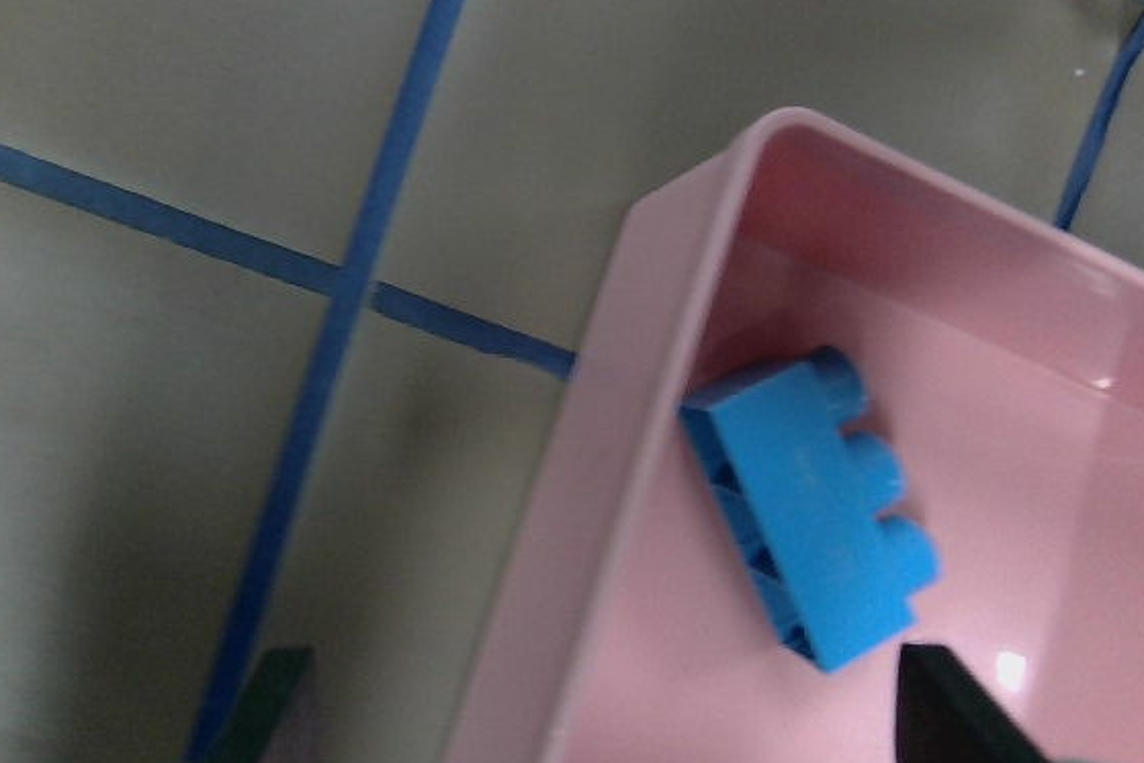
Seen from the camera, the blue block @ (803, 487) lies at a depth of 0.299 m.
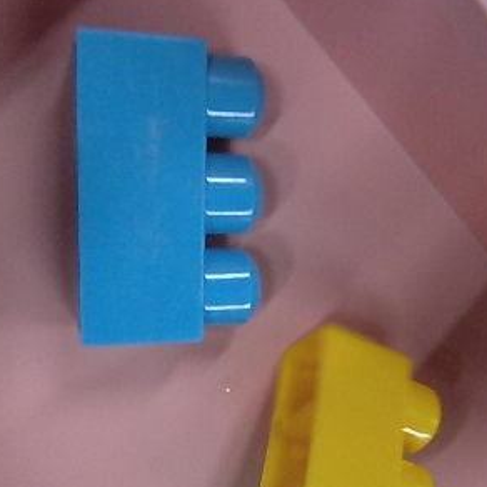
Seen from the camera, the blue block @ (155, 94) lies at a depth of 0.229 m.
